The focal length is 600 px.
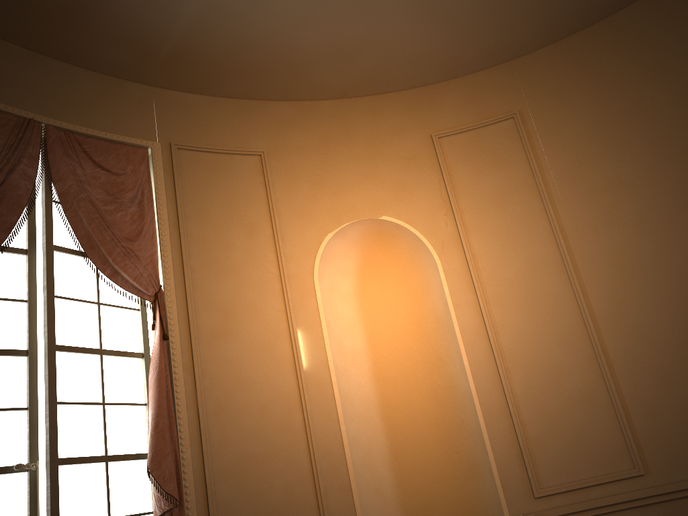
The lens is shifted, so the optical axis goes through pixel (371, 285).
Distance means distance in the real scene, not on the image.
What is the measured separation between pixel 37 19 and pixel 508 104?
3340 millimetres

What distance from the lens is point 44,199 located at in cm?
358

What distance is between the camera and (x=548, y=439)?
3.95m

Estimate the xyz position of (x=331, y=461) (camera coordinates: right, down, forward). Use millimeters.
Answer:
(-253, 1116, 3769)

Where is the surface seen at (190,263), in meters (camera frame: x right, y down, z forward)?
(-1.19, -0.15, 3.92)

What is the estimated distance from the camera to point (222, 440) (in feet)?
11.7

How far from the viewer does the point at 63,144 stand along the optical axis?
147 inches

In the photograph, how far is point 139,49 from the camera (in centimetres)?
400

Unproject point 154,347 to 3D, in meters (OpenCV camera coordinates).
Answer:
(-1.29, 0.37, 3.56)

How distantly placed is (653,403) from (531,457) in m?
0.86

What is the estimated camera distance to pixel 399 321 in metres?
4.68

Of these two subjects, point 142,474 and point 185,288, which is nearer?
point 142,474

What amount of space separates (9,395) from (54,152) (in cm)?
149

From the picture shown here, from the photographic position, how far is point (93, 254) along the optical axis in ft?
11.8

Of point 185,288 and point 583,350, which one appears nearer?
point 185,288

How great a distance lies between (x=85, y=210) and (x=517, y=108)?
10.7ft

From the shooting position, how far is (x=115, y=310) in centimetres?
372

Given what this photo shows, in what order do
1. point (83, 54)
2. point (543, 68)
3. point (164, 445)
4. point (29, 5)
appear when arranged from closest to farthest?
point (164, 445) → point (29, 5) → point (83, 54) → point (543, 68)

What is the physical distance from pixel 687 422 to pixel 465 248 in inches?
72.9

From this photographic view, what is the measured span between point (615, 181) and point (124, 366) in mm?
3576

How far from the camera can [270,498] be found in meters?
3.55

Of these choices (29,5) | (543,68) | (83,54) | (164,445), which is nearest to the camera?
(164,445)

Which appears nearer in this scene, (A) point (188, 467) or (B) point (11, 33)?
(A) point (188, 467)
